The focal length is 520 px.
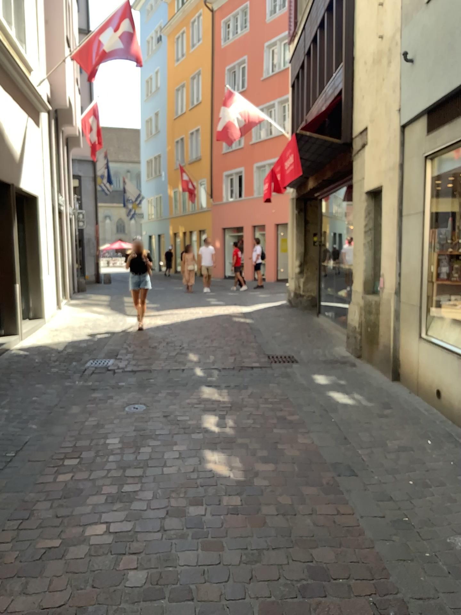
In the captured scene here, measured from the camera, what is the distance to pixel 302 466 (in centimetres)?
335

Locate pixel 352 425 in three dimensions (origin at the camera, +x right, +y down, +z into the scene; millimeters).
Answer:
(970, 954, 4137)

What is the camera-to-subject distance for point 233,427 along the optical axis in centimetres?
406

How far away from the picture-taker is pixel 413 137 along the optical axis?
15.6ft

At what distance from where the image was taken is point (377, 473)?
327 centimetres

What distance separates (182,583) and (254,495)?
0.86 metres

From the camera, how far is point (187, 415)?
4.35m

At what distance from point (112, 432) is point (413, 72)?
402 centimetres

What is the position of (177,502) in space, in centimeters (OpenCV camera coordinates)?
(-30, 108, 284)

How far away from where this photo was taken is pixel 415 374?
4.84m

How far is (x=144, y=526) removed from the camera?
2596mm

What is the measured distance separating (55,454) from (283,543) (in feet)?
6.06

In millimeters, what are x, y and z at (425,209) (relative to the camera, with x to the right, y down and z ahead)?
(1722, -860, 4609)

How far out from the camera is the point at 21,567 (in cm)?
230

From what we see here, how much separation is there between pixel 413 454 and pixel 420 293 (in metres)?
1.74

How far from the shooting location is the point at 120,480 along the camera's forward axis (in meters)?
3.12

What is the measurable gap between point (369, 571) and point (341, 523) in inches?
15.3
